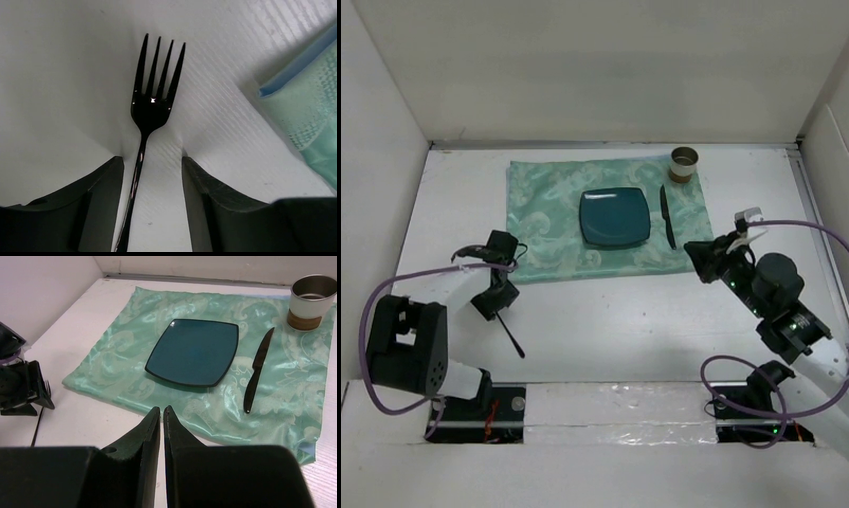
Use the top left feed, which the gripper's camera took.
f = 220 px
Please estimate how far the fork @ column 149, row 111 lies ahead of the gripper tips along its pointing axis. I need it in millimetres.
12 millimetres
